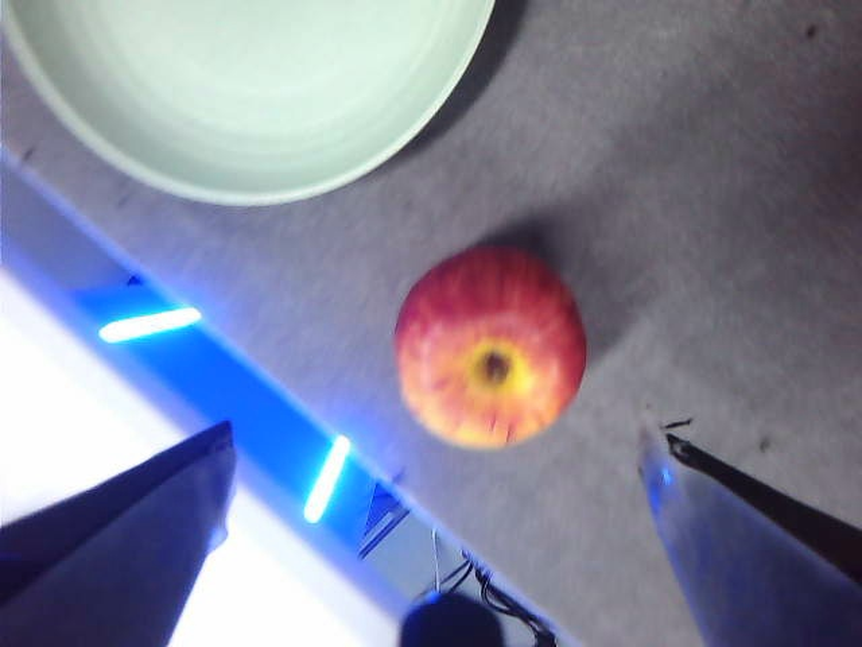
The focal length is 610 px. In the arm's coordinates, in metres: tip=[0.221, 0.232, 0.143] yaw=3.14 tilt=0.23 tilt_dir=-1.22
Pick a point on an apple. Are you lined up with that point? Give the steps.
Apple: pixel (492, 344)
Where the gripper would land: (457, 363)
Offset right in the image ≈ 0.011 m
Offset up in the image ≈ 0.007 m
Image right, in the arm's axes = (cos(yaw), sin(yaw)) = (cos(3.14), sin(3.14)) = (-1.000, 0.002)
Image up, in the arm's axes = (-sin(yaw), cos(yaw)) = (-0.002, -1.000)
Move = offset right × image right + offset up × image up = 0.011 × (-1.000, 0.002) + 0.007 × (-0.002, -1.000) = (-0.011, -0.007) m
Target = tip + move = (0.221, 0.232) + (-0.011, -0.007) = (0.210, 0.225) m
Distance to move = √((-0.011)² + (-0.007)²) = 0.013 m
Lined up (within 0.02 m)? 0.013 < 0.02, so yes
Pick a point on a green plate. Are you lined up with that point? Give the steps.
Green plate: pixel (257, 95)
Where the gripper would land: (457, 363)
Offset right in the image ≈ -0.088 m
Offset up in the image ≈ 0.099 m
Image right, in the arm's axes = (cos(yaw), sin(yaw)) = (cos(3.14), sin(3.14)) = (-1.000, 0.002)
Image up, in the arm's axes = (-sin(yaw), cos(yaw)) = (-0.002, -1.000)
Move = offset right × image right + offset up × image up = -0.088 × (-1.000, 0.002) + 0.099 × (-0.002, -1.000) = (0.088, -0.099) m
Target = tip + move = (0.221, 0.232) + (0.088, -0.099) = (0.309, 0.133) m
Distance to move = √(0.088² + (-0.099)²) = 0.132 m
Lined up (within 0.02 m)? 0.132 ≥ 0.02, so no
